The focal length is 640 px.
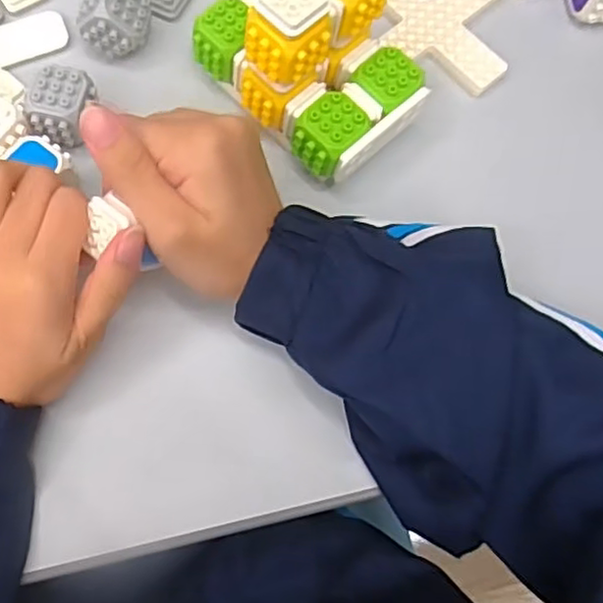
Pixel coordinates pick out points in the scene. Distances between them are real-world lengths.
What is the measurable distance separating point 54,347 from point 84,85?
152mm

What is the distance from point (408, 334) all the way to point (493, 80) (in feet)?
0.63

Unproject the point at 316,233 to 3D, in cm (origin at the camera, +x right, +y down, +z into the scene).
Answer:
(0.5, -3.1, 29.9)

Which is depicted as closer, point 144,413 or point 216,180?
point 216,180

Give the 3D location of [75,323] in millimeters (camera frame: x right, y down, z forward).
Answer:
(-101, 10, 271)

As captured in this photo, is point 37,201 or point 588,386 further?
point 588,386

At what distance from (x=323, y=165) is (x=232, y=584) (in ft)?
0.81

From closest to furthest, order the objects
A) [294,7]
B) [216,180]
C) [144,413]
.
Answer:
[216,180] → [294,7] → [144,413]

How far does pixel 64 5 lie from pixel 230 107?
12.4 cm

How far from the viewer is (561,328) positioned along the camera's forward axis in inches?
12.39

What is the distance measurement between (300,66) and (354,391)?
0.16 metres

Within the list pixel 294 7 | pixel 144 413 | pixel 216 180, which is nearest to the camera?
pixel 216 180

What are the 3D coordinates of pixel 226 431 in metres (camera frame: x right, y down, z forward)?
(-0.041, 0.070, 0.339)

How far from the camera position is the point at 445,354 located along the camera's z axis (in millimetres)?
286

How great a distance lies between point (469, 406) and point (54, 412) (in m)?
0.20

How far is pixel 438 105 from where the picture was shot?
0.39 meters

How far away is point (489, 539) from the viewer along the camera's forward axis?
0.33m

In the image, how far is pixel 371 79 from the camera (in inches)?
13.68

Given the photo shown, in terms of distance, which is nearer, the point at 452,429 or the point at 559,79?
the point at 452,429

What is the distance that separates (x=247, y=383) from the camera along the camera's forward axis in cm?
34.2

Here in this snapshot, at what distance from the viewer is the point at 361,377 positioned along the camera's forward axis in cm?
28.7

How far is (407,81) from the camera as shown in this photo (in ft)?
1.14

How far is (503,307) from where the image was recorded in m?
0.30
